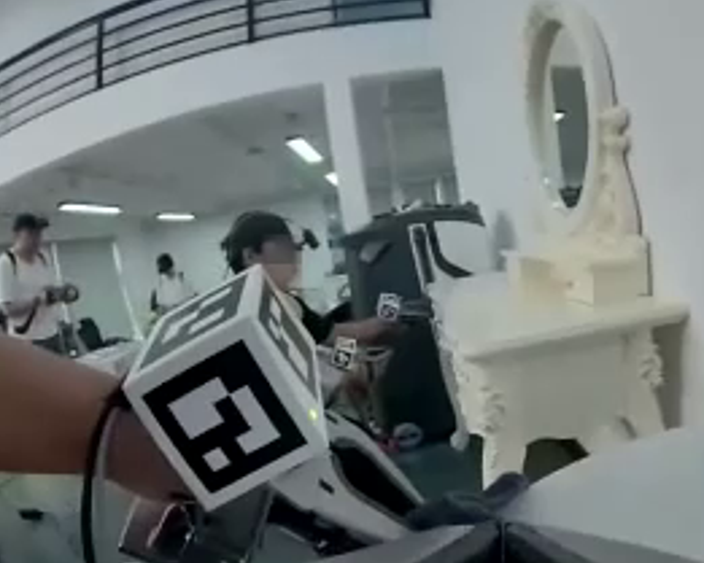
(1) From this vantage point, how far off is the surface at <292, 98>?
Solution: 367.6 centimeters
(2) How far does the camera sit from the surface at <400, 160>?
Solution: 358.6 centimeters
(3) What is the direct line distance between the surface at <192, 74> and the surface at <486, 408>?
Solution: 406.8 centimeters
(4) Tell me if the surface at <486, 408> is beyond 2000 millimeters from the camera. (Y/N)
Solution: N
